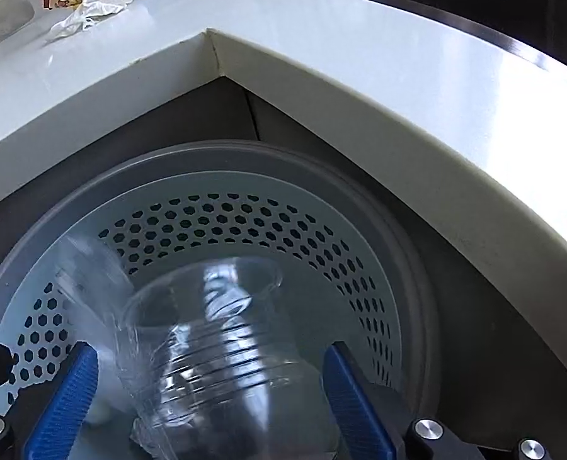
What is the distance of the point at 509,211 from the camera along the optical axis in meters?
0.100

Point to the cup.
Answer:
[227, 397]

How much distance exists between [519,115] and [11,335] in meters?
0.304

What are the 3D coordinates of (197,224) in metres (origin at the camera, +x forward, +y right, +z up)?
(0.288, -0.065, 0.004)

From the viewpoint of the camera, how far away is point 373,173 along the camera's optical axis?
16.0cm

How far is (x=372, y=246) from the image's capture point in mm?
194

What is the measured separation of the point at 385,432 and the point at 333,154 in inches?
6.37

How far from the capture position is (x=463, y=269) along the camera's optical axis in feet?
0.487

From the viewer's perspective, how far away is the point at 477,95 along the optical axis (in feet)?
0.429

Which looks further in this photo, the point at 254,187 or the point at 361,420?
the point at 254,187

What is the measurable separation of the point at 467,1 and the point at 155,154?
31.4 centimetres

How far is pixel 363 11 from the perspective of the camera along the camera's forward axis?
0.670 ft

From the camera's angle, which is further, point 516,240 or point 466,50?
point 466,50

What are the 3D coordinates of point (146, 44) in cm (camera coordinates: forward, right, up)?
(22.7, -8.6, 12.7)

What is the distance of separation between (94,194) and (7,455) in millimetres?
216

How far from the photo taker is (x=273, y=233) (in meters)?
0.278

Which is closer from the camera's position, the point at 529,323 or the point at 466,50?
the point at 529,323

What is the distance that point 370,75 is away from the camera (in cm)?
14.9
